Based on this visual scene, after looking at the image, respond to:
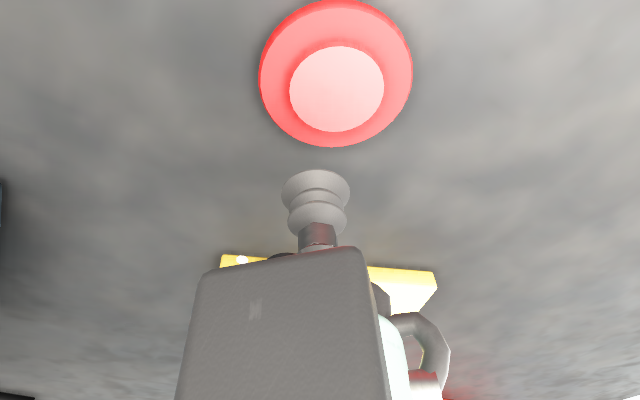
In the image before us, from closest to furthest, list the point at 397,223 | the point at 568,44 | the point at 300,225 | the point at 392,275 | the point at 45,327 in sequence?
1. the point at 300,225
2. the point at 568,44
3. the point at 397,223
4. the point at 392,275
5. the point at 45,327

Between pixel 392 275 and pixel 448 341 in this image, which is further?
pixel 448 341

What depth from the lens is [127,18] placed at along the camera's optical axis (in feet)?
0.425

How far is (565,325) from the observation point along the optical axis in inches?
12.89

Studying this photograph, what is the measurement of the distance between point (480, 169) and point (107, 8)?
17.2cm

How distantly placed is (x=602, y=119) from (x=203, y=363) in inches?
7.64

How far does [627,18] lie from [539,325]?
268 millimetres

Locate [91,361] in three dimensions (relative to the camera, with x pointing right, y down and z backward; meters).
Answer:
(-0.206, 0.145, -0.337)

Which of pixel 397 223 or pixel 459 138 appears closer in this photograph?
pixel 459 138

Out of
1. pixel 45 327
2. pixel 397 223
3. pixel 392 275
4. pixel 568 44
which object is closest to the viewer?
pixel 568 44

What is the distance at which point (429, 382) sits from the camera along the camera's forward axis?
0.268ft

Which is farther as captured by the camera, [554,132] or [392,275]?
[392,275]

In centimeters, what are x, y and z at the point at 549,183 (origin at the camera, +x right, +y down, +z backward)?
(12.1, -0.9, -19.8)

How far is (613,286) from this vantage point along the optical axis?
0.281m

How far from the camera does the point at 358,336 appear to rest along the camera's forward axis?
0.055 metres

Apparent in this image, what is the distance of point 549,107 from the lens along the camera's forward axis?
0.164m

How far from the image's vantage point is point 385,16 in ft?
0.428

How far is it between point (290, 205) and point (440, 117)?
8.3cm

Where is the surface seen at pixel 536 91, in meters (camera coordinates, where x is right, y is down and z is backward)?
(0.091, -0.046, -0.158)

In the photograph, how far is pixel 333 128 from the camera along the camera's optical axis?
0.154 metres

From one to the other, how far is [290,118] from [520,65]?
0.309 ft

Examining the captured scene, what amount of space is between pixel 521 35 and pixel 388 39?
5.2 centimetres

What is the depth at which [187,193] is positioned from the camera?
0.191 m
